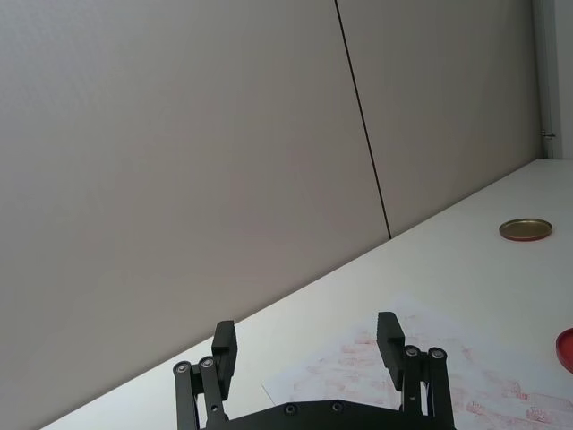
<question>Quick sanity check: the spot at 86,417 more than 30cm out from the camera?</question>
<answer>Yes</answer>
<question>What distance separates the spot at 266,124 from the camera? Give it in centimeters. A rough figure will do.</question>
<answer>50</answer>
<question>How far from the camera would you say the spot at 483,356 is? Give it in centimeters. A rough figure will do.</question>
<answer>33</answer>
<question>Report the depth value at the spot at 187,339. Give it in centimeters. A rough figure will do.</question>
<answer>48</answer>
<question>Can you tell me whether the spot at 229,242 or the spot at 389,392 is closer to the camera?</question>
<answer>spot at 389,392</answer>
